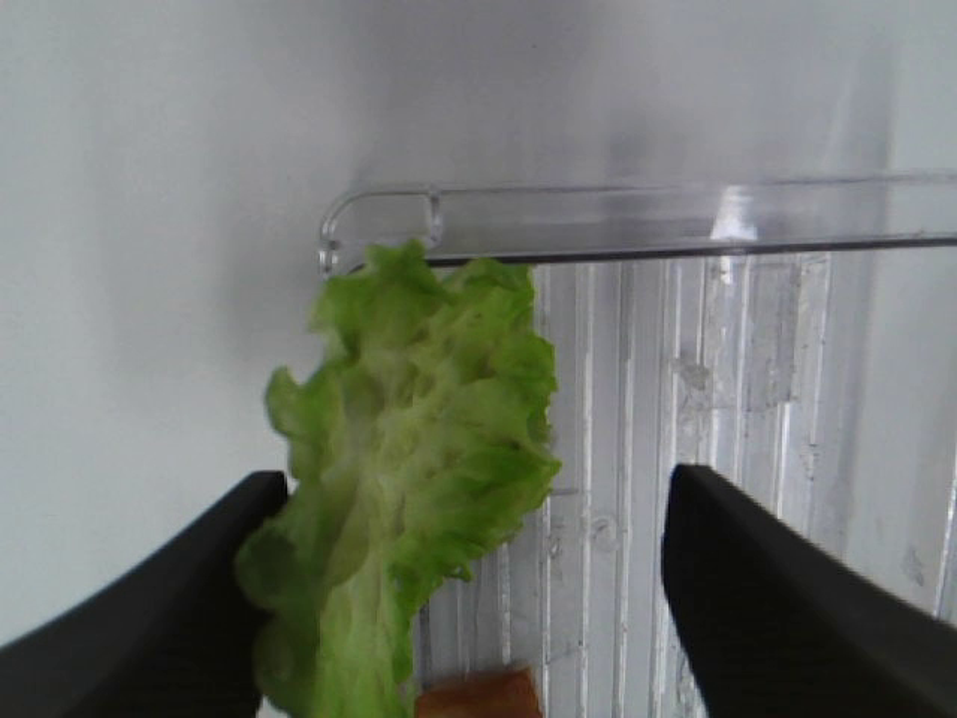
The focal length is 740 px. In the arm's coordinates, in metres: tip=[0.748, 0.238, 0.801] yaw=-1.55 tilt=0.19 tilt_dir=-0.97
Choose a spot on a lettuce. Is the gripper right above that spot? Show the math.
Lettuce: at (434, 500)
Going straight down, the gripper lands at: (440, 416)
Offset right in the image ≈ 0.000 m
Offset up in the image ≈ -0.024 m
Image right, in the arm's axes = (cos(yaw), sin(yaw)) = (cos(-1.55), sin(-1.55)) = (0.021, -1.000)
Image up, in the arm's axes = (-sin(yaw), cos(yaw)) = (1.000, 0.021)
Move = offset right × image right + offset up × image up = 0.000 × (0.021, -1.000) + (-0.024) × (1.000, 0.021) = (-0.024, -0.001) m
New position = tip + move = (0.748, 0.238) + (-0.024, -0.001) = (0.724, 0.237) m
Distance to move = √((-0.024)² + (-0.001)²) = 0.024 m
Lined up (within 0.02 m)? 0.024 ≥ 0.02, so no
